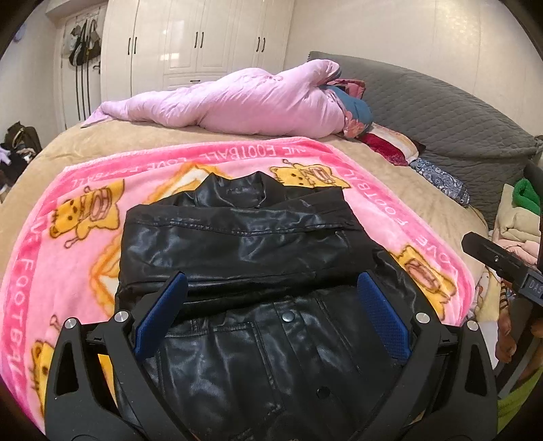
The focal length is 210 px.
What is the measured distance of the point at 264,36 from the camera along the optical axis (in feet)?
6.349

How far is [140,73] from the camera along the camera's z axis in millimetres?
1585

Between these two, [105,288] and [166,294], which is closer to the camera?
[166,294]

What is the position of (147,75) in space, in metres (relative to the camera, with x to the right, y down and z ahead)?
(-1.405, -1.601, 1.647)

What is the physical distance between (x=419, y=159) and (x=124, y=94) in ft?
9.321

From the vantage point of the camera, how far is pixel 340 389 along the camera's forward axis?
0.168 m

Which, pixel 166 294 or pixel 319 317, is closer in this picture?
pixel 166 294

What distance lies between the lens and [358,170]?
26.40 inches

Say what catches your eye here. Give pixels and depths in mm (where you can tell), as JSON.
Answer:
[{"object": "rolled pink quilt", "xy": [244, 102], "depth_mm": 720}, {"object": "grey headboard", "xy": [441, 112]}, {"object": "pink cartoon blanket", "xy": [68, 237]}, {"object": "black leather jacket", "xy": [244, 248], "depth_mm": 304}]

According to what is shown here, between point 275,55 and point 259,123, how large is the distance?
7.359 feet

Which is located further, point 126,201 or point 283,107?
point 283,107

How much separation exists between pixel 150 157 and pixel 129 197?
0.211 meters

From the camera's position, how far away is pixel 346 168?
2.159ft

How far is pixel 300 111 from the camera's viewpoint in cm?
78.3

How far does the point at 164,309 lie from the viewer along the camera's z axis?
81 mm

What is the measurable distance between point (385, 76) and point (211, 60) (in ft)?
6.344

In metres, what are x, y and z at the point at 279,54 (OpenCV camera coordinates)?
(0.112, -2.173, 2.193)

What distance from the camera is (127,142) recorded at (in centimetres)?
67.4
